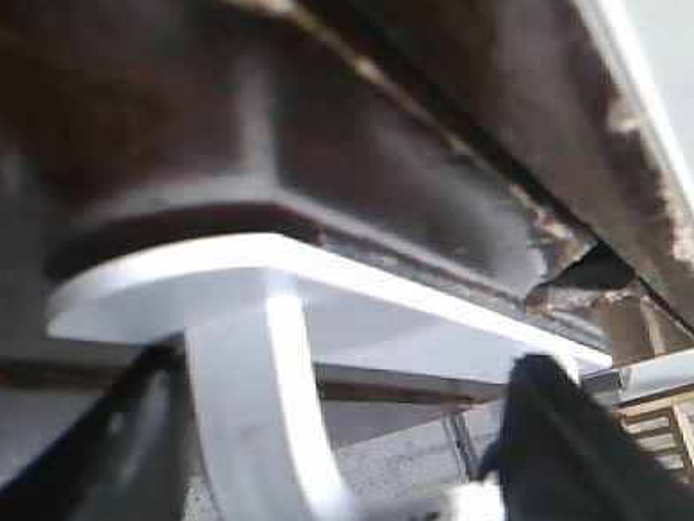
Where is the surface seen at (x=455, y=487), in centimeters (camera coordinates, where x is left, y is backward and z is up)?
(-1.7, -13.8, -3.4)

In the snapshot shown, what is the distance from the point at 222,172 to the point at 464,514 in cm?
7.6

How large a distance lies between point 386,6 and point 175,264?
1.62 inches

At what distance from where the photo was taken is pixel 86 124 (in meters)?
0.066

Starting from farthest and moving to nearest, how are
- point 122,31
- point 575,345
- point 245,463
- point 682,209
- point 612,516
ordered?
point 575,345, point 682,209, point 245,463, point 612,516, point 122,31

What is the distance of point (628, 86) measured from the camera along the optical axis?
87 millimetres

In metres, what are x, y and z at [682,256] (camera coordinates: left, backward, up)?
(-0.061, -0.161, 0.001)

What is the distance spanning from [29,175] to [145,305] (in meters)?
0.031

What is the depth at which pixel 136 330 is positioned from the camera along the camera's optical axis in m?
0.107

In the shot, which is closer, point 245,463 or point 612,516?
point 612,516

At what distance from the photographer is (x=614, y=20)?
7.6cm

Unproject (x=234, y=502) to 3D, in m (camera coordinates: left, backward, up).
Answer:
(0.013, -0.109, -0.028)

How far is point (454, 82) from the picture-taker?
76 mm

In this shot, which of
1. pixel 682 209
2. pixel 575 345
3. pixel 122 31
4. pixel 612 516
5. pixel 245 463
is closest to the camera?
pixel 122 31

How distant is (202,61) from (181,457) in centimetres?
6.3

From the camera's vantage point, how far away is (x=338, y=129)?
77 millimetres

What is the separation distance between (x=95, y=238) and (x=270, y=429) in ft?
0.109

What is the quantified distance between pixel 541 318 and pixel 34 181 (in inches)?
5.71

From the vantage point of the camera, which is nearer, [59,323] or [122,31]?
[122,31]

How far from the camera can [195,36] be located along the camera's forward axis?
0.060 meters

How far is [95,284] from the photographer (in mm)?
94

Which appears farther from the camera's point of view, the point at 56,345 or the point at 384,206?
the point at 56,345

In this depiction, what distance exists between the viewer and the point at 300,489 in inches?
4.17
